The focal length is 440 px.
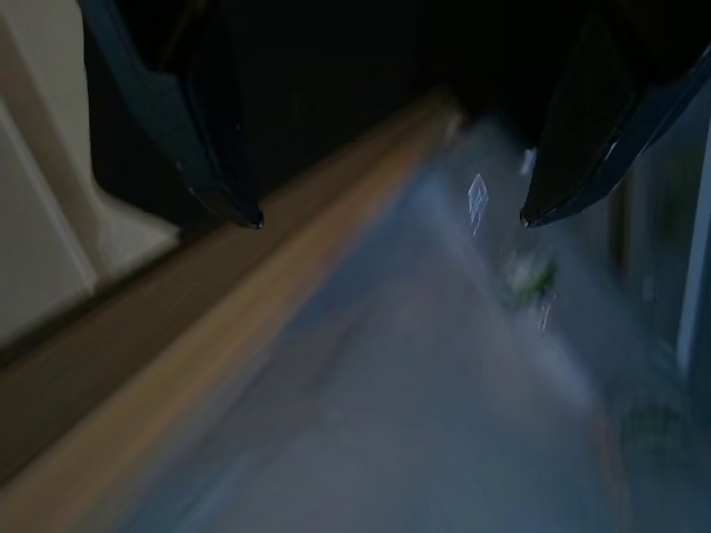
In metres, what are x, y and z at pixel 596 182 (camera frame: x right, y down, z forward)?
(0.047, -0.018, 0.086)

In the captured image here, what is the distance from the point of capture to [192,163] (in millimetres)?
79

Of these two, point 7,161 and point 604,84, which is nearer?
point 604,84

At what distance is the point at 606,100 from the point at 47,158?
1.022 metres

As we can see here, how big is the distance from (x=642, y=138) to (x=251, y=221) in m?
0.080

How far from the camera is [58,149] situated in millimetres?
855

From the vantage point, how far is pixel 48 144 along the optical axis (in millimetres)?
845

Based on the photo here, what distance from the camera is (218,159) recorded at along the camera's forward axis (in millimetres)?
80

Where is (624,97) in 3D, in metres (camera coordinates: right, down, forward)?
(0.043, -0.028, 0.069)

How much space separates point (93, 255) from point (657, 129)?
1.008 m

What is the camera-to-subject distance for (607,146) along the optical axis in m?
0.076

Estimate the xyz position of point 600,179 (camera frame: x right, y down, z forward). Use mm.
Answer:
(47, -18, 84)

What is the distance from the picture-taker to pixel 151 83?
6.5 centimetres

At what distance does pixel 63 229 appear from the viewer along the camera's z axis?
86.1 cm

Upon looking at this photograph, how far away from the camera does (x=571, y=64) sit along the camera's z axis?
84 mm

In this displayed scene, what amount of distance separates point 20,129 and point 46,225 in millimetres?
184

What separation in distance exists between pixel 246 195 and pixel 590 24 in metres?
0.073

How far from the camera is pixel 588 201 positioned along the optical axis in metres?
0.096

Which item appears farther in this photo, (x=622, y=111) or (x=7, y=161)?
(x=7, y=161)
